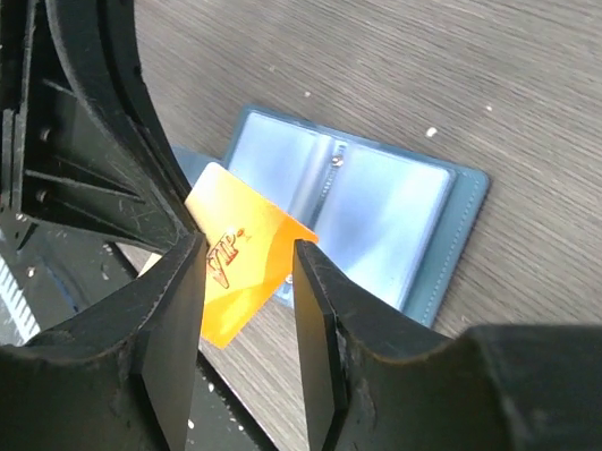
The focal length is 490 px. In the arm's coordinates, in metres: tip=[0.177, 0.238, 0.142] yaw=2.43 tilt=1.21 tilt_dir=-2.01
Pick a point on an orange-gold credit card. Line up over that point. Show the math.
Orange-gold credit card: pixel (253, 233)
Spot straight below the gripper: (384, 271)
Gap right in the picture ≈ -0.026 m
Gap up in the picture ≈ 0.010 m
Picture right, in the arm's axes = (cos(yaw), sin(yaw)) = (cos(2.43), sin(2.43)) = (-0.757, 0.653)
Picture up, in the arm's axes = (-sin(yaw), cos(yaw)) = (-0.653, -0.757)
Move = gap right × picture right + gap up × picture up = -0.026 × (-0.757, 0.653) + 0.010 × (-0.653, -0.757) = (0.013, -0.025) m
New position = tip + move = (0.177, 0.238) + (0.013, -0.025) = (0.190, 0.213) m
Length of the move = √(0.013² + (-0.025)²) = 0.028 m
Lined up already (within 0.02 m)? 0.028 ≥ 0.02, so no
